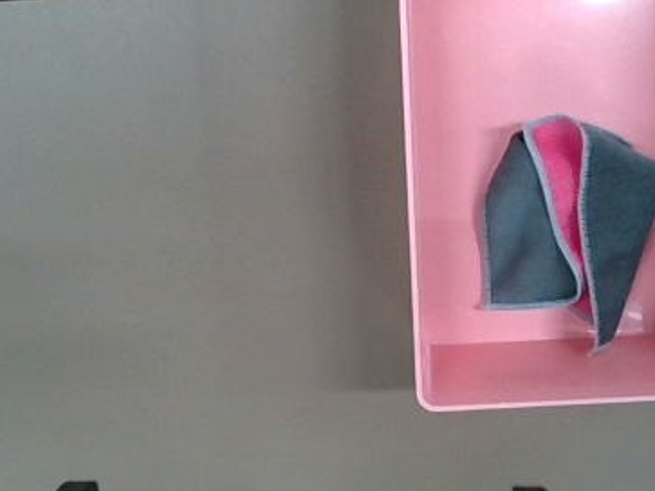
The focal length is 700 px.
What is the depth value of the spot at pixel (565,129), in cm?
~51.9 centimeters.
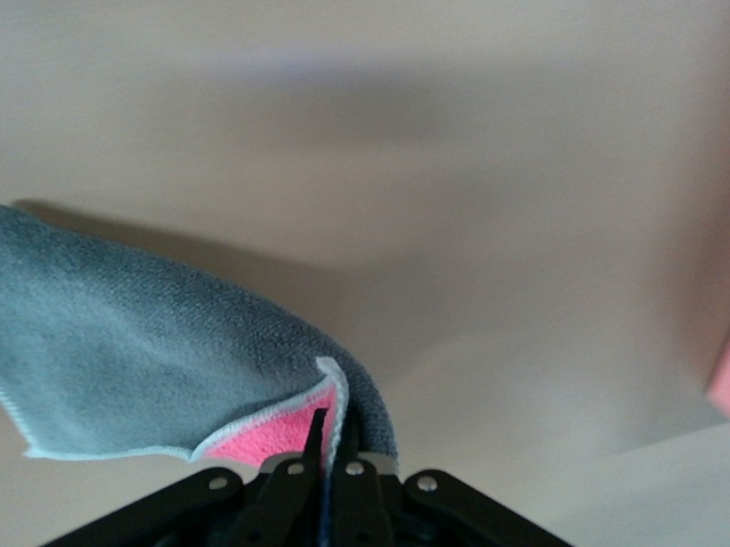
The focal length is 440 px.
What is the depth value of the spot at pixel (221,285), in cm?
~18.3 centimeters.
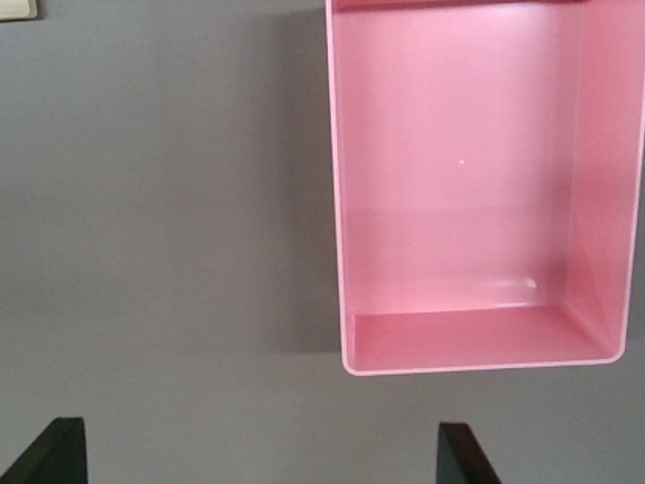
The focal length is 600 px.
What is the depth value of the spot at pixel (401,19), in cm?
~52.4 centimeters.
